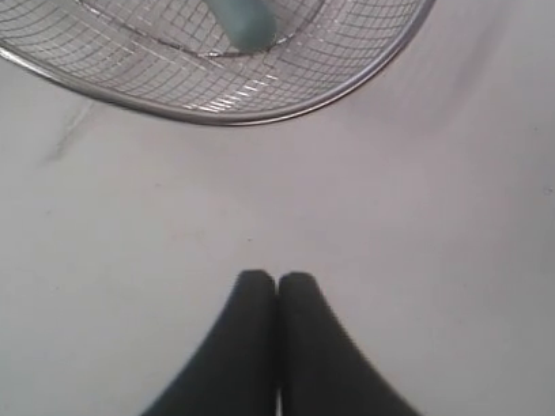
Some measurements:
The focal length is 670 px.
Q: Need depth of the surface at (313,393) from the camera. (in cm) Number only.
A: 8.1
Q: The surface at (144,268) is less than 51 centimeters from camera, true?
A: Yes.
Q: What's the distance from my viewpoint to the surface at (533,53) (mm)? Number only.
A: 342
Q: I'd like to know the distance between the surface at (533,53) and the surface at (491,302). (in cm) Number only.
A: 12.8
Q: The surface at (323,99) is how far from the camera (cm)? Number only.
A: 27.5
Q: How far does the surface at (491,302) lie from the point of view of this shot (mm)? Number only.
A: 340
